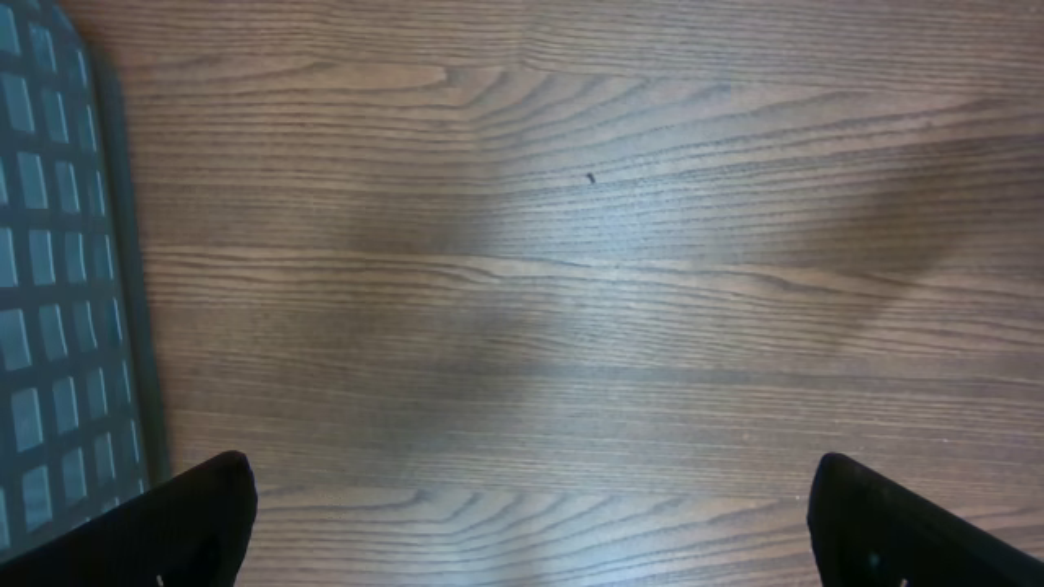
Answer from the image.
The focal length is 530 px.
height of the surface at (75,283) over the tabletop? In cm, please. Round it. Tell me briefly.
Its height is 6cm.
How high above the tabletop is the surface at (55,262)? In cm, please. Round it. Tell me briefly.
Its height is 8cm.
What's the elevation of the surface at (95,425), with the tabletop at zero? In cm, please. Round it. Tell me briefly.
Its height is 6cm.
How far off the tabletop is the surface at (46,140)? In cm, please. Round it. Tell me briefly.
It's 7cm up.
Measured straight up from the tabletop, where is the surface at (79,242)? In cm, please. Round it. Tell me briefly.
Its height is 5cm.
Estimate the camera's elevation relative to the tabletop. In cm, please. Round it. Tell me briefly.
It's 35cm up.
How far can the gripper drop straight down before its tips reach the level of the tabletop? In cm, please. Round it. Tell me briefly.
I'd estimate 26cm.
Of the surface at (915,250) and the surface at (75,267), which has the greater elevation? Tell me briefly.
The surface at (75,267) is higher.
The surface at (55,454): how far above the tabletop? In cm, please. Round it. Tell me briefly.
Its height is 9cm.
